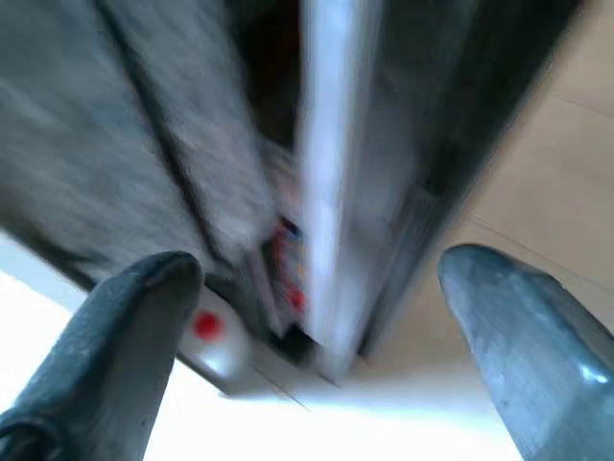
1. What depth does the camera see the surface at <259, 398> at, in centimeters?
about 73.7 centimeters
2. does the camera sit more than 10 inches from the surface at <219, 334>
yes
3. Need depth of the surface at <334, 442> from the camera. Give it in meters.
about 0.696 meters
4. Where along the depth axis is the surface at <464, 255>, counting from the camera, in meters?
about 0.094 meters
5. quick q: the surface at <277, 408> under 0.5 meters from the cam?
no
